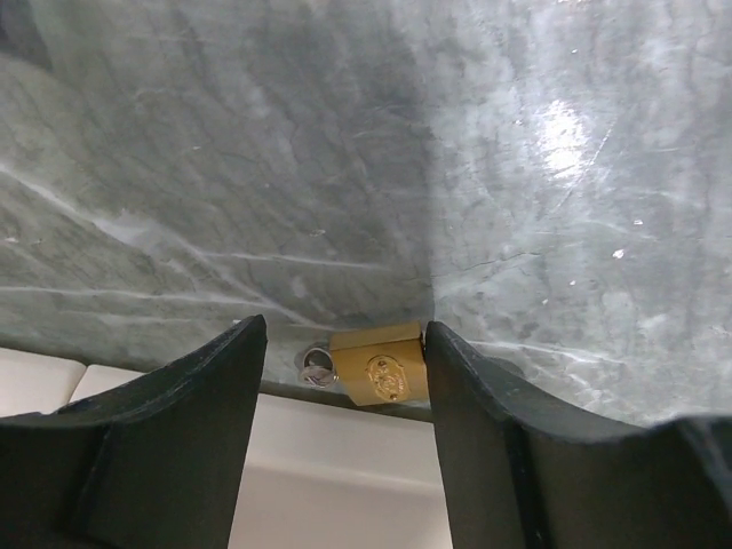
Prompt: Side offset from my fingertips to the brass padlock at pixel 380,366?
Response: Probably 1.1 centimeters right.

